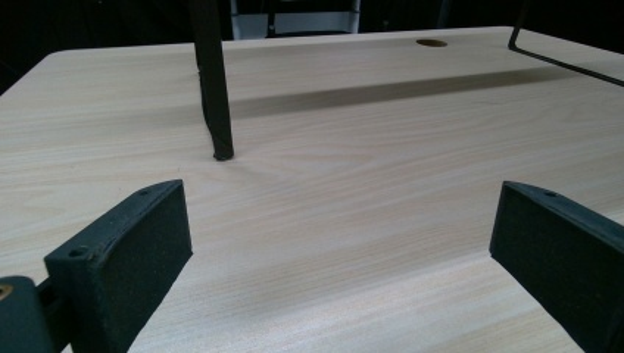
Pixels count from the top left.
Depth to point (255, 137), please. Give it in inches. It's roughly 11.1 in from the lens.
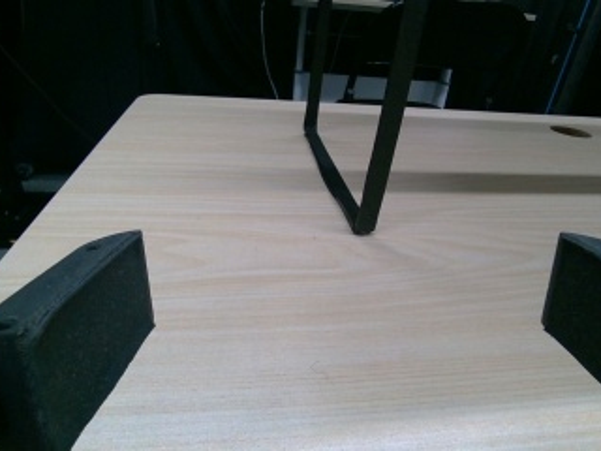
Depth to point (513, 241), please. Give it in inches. It's roughly 11.4 in from the lens.
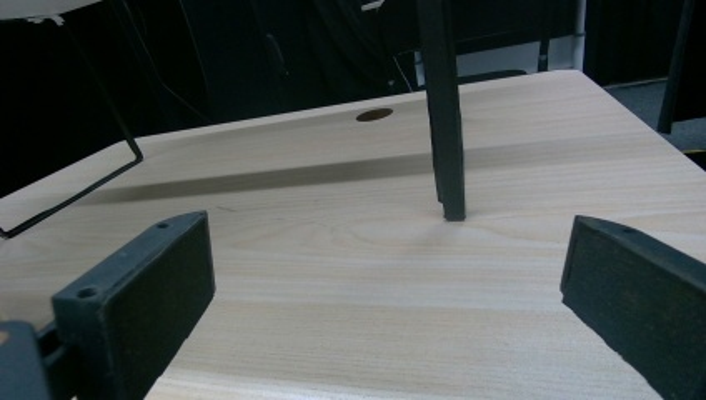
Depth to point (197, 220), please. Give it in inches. It's roughly 3.3 in from the lens.
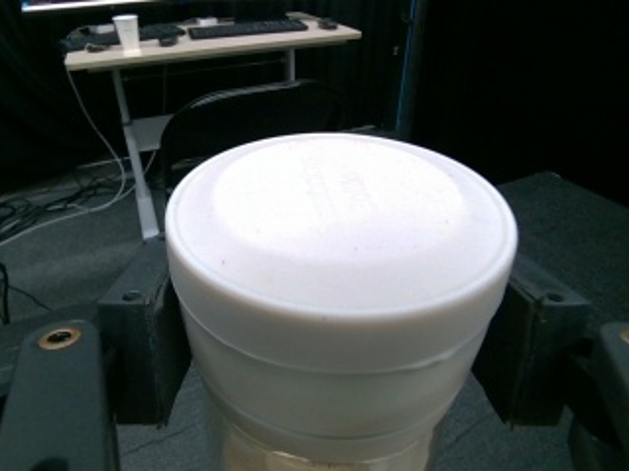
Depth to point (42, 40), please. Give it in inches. It's roughly 71.6 in from the lens.
